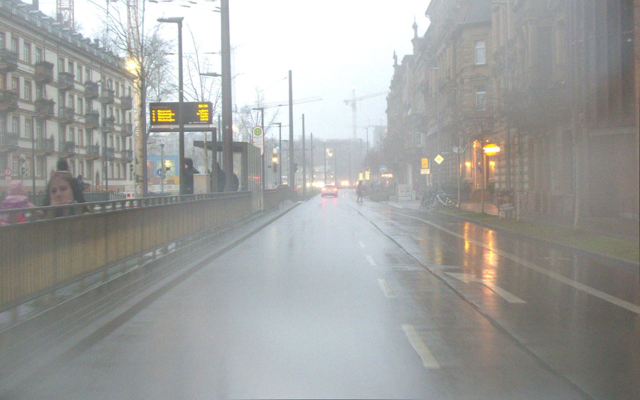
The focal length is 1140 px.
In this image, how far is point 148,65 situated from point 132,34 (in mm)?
684

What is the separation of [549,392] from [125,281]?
24.5ft

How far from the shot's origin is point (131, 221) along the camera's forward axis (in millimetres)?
15816

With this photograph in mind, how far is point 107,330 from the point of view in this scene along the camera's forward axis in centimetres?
1082

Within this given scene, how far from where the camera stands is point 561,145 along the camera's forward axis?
162 feet

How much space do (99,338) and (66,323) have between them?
0.83m

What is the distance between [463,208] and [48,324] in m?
61.5

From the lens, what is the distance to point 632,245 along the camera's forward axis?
27.1 m

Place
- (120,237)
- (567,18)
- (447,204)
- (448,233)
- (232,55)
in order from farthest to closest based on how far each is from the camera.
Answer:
(448,233), (447,204), (567,18), (232,55), (120,237)

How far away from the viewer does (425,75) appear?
70.8 metres

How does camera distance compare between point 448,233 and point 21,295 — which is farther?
point 448,233

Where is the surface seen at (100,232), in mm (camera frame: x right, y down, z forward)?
(-2600, 435, 13644)

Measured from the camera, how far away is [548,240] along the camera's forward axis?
3149cm

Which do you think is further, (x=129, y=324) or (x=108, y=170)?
(x=108, y=170)

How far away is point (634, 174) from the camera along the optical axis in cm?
4243

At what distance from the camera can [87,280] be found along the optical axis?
503 inches

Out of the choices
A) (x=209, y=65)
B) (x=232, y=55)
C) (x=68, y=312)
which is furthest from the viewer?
(x=232, y=55)

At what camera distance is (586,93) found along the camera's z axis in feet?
104

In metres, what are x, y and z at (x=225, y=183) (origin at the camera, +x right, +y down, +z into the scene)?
(-2.44, -0.32, 30.19)

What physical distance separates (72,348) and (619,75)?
101 feet

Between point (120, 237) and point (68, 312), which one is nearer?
point (68, 312)

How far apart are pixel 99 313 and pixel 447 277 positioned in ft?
196

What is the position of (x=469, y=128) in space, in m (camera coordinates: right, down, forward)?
(8.11, -3.61, 61.11)
